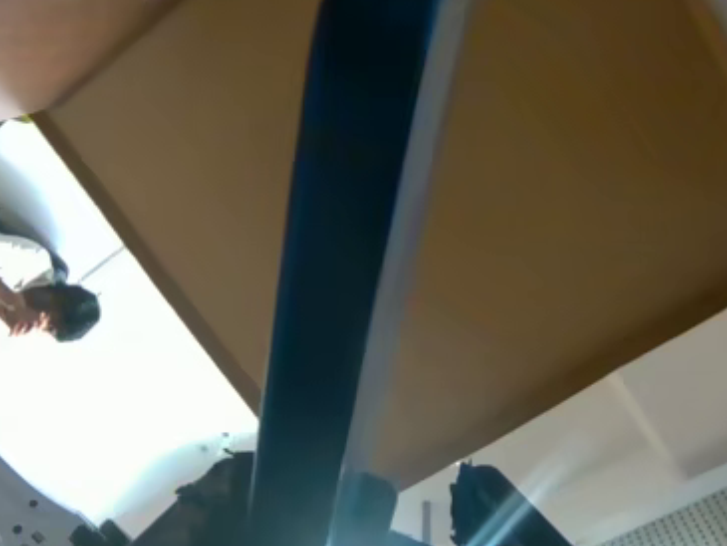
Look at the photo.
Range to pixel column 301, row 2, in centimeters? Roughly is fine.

85 cm

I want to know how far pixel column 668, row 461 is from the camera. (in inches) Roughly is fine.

104 in

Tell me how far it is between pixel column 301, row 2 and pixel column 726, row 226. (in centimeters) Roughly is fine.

66 cm

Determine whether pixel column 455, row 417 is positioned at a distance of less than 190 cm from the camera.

yes

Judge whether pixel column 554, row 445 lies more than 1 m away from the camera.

yes

